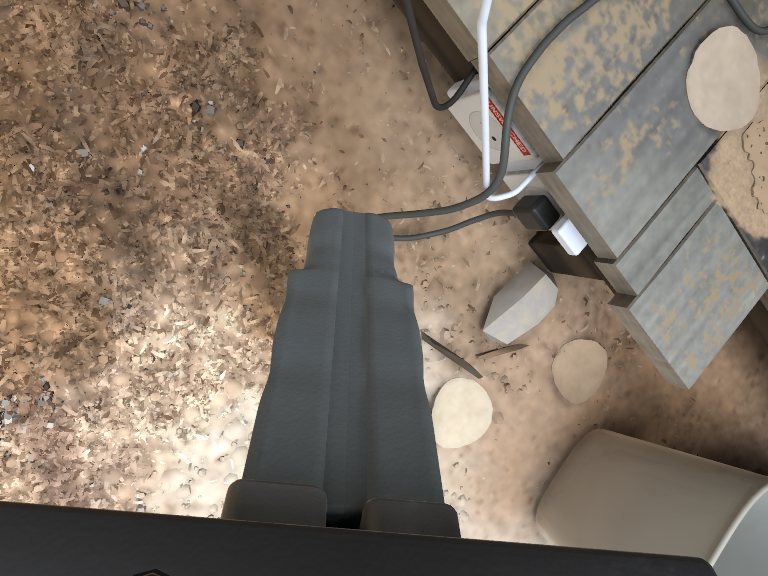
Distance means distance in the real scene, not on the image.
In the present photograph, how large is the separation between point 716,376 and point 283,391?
1064 millimetres

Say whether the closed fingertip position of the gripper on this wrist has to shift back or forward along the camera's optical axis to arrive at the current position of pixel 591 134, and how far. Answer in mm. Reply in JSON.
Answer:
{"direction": "forward", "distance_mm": 360}

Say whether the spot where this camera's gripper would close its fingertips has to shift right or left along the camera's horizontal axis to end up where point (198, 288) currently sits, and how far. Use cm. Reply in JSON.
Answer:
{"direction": "left", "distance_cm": 19.7}

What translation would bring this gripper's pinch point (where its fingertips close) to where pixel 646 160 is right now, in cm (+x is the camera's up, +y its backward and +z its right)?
(10.5, -38.7, 25.5)

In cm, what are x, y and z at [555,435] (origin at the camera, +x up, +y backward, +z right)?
(-21.8, -87.4, 25.3)

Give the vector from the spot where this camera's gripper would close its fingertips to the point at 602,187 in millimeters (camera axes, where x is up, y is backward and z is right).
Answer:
(77, -372, 208)

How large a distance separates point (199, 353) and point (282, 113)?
286 millimetres

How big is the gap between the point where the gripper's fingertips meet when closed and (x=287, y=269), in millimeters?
537

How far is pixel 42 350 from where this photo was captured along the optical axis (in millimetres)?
608

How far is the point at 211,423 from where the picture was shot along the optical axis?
2.247 ft

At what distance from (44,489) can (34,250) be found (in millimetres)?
253

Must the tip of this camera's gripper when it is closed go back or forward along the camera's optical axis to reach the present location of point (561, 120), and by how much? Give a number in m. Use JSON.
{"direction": "forward", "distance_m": 0.347}

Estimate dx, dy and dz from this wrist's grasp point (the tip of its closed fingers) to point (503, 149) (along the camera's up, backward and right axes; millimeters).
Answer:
(103, -333, 110)

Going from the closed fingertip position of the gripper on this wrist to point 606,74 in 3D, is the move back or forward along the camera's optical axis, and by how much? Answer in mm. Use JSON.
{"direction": "forward", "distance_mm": 358}

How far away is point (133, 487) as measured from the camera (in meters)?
0.661

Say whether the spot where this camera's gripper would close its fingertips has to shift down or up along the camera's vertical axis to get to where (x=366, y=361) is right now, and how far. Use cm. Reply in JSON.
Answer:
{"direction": "down", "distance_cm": 2.7}

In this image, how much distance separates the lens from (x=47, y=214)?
59.5 centimetres

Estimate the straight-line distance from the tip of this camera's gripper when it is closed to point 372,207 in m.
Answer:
0.563

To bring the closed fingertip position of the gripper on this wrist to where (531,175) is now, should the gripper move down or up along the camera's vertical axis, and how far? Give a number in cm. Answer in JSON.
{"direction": "up", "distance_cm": 9.4}

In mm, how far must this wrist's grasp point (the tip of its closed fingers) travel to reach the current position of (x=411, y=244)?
583
